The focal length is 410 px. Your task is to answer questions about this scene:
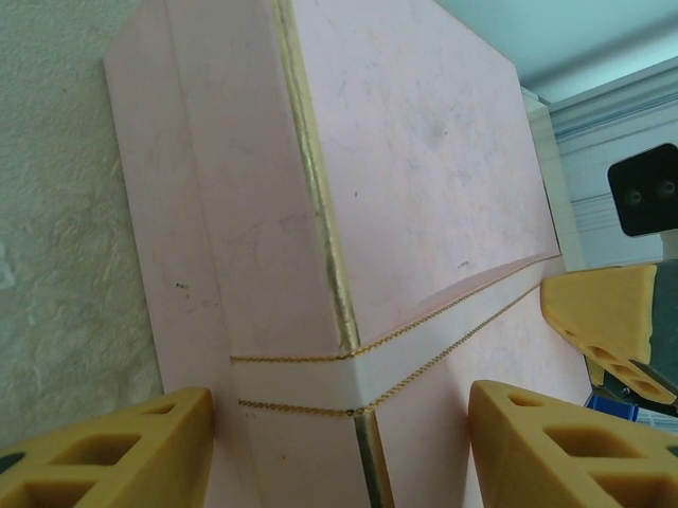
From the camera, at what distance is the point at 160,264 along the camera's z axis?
0.334 ft

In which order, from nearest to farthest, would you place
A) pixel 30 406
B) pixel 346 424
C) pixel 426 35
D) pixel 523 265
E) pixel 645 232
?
pixel 346 424 < pixel 30 406 < pixel 426 35 < pixel 523 265 < pixel 645 232

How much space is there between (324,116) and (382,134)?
1.8cm

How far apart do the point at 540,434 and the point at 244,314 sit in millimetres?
56

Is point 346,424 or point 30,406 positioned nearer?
point 346,424

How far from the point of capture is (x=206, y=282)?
3.47 inches

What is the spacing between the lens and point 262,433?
0.079 m

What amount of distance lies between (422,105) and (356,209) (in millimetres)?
45

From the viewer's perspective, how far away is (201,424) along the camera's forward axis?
0.085 m

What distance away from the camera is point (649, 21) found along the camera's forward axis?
0.502m

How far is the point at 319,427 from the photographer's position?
2.74 inches

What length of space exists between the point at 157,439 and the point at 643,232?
0.786 ft

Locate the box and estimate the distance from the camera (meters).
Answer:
(424, 159), 0.100 meters

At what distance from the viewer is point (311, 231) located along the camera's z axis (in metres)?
0.068

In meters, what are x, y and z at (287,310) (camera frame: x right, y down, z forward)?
(-0.008, 0.010, 0.072)

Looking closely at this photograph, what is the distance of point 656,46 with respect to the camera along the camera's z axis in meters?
0.536

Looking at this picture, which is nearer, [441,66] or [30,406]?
[30,406]

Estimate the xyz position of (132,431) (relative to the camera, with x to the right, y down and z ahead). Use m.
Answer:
(-0.035, 0.032, 0.072)
